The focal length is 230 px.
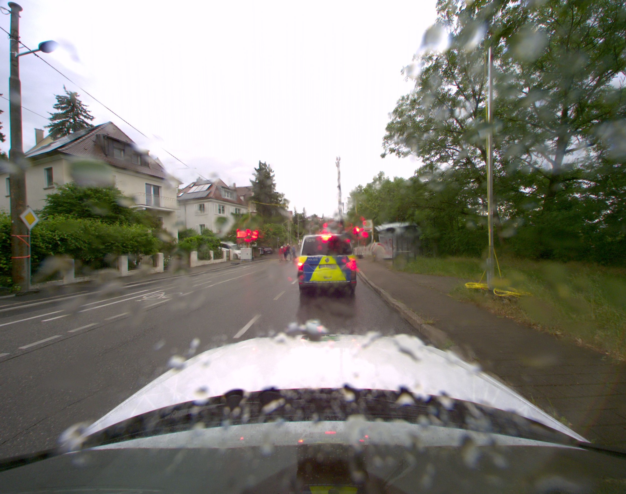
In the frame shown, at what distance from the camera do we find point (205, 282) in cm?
1003

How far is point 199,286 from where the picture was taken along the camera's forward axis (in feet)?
29.6

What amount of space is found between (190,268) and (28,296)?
9.58 m

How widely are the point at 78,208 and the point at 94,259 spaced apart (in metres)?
5.11

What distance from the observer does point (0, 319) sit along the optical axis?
17.0ft

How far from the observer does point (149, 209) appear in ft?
71.7

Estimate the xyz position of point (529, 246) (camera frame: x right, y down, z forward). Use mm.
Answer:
(9928, 38, 10990)

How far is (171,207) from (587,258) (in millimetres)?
30388

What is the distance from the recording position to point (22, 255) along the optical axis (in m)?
7.74

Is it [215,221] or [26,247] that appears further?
[215,221]

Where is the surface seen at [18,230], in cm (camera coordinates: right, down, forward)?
(-979, -48, 769)

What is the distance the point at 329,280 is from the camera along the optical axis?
7.10 meters

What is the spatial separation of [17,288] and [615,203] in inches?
887

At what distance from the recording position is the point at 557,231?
10273mm

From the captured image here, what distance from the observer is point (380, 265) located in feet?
50.3

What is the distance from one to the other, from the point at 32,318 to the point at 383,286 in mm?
9029

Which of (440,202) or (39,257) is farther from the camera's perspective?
(440,202)

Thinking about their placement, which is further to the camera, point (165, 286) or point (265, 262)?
point (265, 262)

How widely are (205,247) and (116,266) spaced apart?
805 centimetres

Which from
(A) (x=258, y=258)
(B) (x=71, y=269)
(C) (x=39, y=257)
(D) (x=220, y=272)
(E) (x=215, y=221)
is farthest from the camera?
(E) (x=215, y=221)

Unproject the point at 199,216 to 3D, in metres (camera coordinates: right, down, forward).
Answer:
(-17.74, -4.26, 35.10)

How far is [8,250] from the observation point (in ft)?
25.4

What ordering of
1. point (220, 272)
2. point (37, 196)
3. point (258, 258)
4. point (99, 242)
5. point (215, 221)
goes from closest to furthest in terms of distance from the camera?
point (99, 242)
point (220, 272)
point (37, 196)
point (258, 258)
point (215, 221)
